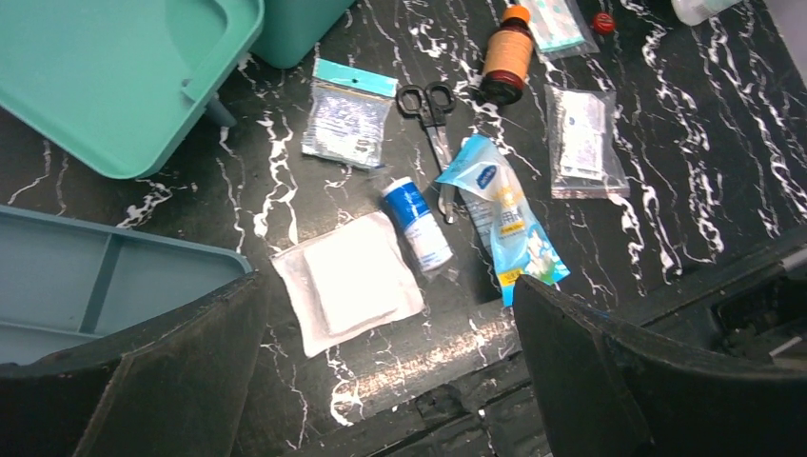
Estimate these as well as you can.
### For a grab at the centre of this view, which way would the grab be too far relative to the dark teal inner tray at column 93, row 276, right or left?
right

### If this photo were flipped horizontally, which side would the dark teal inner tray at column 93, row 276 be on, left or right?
right

